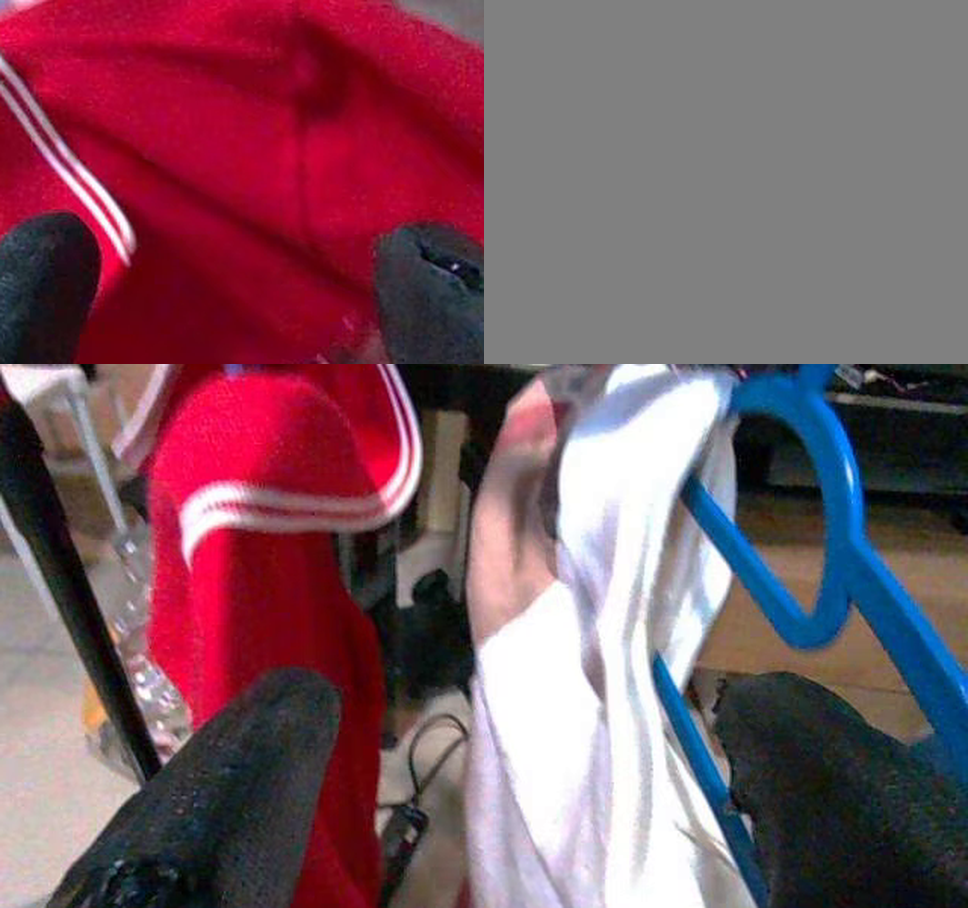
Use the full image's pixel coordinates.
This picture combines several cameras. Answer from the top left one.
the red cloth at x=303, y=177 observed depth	187 millimetres
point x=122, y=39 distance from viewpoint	168 millimetres
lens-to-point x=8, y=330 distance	65 millimetres
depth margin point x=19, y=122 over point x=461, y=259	97 millimetres
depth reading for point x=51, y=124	179 millimetres
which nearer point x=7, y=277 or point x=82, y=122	point x=7, y=277
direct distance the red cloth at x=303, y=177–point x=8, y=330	131 millimetres
